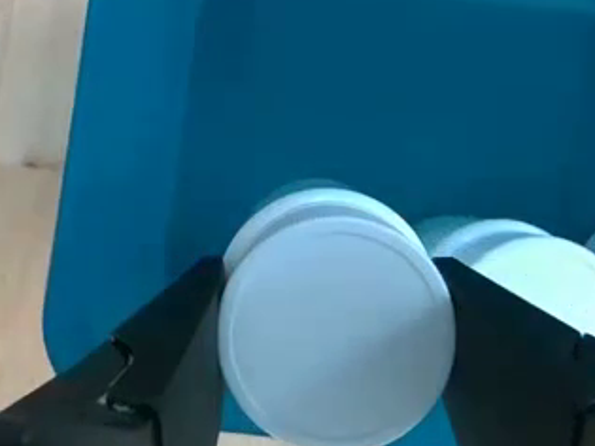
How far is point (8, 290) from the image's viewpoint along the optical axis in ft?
0.608

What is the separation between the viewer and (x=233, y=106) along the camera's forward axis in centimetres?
18.5

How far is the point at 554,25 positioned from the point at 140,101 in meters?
0.128

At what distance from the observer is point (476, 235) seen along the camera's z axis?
13.0 cm

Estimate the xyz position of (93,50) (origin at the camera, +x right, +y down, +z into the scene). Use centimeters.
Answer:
(-4.1, -3.4, 12.0)

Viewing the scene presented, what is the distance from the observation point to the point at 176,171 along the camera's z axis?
0.184 metres

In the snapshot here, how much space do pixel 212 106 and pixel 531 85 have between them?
0.098 metres

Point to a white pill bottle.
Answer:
(337, 314)

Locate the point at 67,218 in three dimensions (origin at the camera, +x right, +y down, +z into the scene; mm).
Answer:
(-45, -1, 119)

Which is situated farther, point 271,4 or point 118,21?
point 271,4

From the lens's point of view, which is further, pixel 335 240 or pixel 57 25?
pixel 57 25

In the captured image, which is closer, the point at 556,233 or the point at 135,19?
the point at 135,19

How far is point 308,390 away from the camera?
9.1cm

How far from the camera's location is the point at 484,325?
0.275 feet

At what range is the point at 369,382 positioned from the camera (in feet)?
0.298

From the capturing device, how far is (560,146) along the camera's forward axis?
0.189m

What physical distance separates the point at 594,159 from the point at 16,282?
0.180m

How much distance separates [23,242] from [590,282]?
154mm
